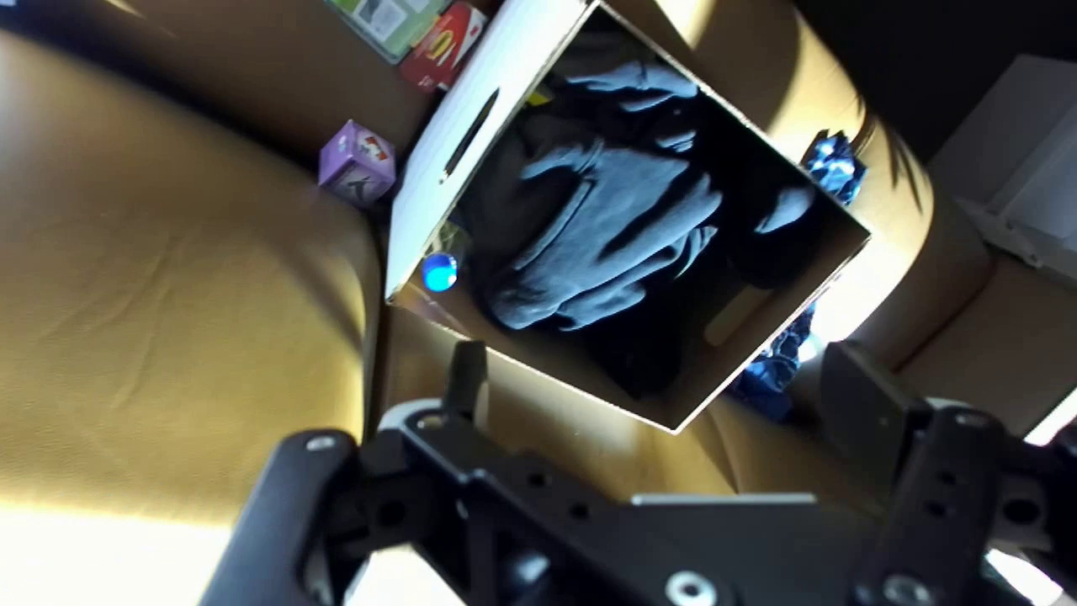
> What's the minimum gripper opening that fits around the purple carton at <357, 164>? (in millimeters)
Around 89 millimeters
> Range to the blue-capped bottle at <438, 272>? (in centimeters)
Around 59.7 centimeters
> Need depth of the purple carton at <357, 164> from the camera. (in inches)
Around 27.0 inches
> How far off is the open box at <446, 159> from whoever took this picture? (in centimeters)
Around 60.0 centimeters
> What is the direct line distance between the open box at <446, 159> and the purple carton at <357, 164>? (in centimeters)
Around 14.2 centimeters
